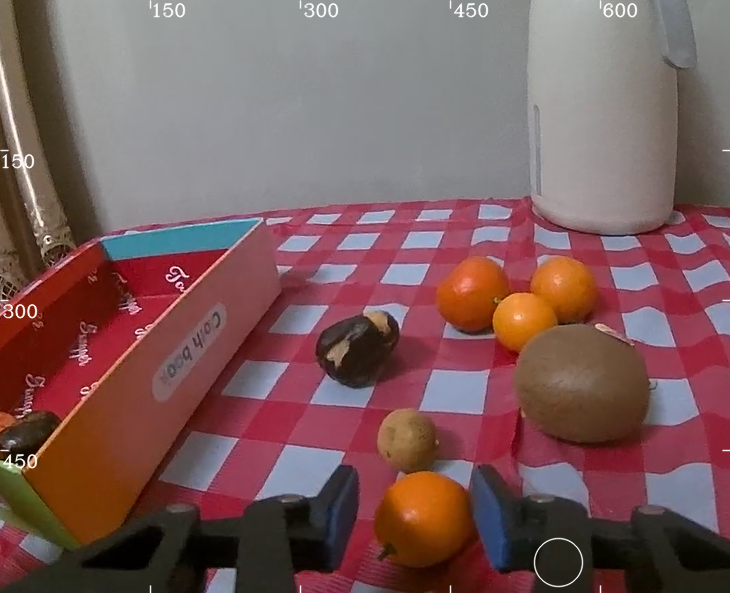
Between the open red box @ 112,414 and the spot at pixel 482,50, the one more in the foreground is the open red box @ 112,414.
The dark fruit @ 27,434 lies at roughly 213 mm from the camera.
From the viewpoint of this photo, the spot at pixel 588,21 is 301 mm away.
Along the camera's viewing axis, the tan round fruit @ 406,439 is 182 mm out.
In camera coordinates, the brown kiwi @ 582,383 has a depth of 176 mm.
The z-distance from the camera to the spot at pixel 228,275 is 290 mm.
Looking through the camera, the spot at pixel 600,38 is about 301 mm away.
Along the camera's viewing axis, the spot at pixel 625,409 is 170 mm out.
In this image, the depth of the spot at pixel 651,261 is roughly 316 mm.
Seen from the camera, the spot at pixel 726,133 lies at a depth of 401 mm.
